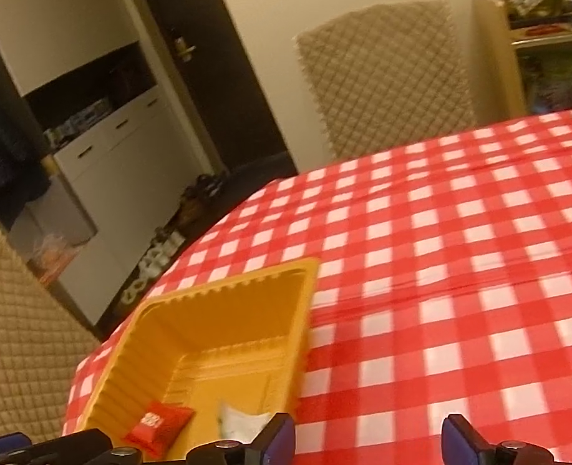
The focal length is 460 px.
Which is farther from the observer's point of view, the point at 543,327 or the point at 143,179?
the point at 143,179

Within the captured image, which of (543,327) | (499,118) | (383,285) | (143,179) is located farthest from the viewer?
(143,179)

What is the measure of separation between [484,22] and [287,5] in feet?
2.013

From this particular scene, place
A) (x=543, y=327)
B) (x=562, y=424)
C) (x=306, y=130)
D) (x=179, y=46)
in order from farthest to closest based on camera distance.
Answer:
(x=179, y=46) > (x=306, y=130) > (x=543, y=327) > (x=562, y=424)

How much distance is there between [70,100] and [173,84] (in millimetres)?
873

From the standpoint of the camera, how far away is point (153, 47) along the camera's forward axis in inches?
120.84

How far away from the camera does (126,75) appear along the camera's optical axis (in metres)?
2.948

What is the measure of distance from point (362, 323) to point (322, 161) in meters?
1.273

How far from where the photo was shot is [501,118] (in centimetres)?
131.6

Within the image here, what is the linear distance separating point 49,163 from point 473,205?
2250 mm

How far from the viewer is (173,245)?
8.942 feet

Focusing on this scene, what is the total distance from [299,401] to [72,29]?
281.9 cm

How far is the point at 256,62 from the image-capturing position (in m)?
1.519

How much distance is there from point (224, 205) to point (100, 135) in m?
0.968

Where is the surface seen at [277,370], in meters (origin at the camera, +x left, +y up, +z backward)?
(0.009, -0.124, -0.412)

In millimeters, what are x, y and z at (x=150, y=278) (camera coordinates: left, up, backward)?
(746, -226, -2467)

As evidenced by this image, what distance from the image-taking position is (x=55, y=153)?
2209mm

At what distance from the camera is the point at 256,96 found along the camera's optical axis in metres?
3.234

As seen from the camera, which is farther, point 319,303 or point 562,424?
point 319,303

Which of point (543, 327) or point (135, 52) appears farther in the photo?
point (135, 52)

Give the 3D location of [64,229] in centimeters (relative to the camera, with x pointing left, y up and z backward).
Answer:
(119.5, 5.8, -231.3)

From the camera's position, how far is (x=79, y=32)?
2.485 metres

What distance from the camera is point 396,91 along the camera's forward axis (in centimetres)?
122.7
